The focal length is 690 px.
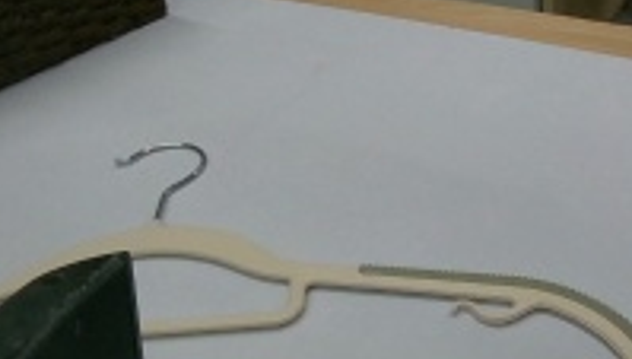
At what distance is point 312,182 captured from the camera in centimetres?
35.6

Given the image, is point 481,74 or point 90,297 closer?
point 90,297

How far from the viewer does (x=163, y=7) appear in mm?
581

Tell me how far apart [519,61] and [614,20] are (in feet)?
5.363

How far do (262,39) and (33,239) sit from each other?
237 millimetres

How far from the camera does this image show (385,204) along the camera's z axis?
0.330m

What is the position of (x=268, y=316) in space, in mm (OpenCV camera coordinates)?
(-18, 55, 277)

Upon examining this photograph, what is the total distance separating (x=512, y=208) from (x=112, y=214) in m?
0.198

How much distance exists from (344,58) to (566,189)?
8.03 inches

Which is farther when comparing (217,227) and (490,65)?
(490,65)

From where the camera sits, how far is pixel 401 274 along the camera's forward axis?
0.285 m

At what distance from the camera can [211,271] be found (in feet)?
1.013

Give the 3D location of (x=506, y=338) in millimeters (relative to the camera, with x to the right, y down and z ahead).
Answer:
(71, 59, 247)

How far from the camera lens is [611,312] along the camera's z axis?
0.247m

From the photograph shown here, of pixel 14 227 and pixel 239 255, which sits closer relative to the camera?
pixel 239 255

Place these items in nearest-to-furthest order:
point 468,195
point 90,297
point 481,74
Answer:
point 90,297, point 468,195, point 481,74

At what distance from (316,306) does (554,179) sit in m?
0.134

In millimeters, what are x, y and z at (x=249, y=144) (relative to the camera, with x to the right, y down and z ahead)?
(-36, -19, 398)

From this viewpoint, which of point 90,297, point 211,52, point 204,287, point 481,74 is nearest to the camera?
point 90,297

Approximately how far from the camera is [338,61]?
0.472 m

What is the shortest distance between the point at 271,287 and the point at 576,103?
0.208 metres

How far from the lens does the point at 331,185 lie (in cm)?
34.9

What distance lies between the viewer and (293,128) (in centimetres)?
40.5
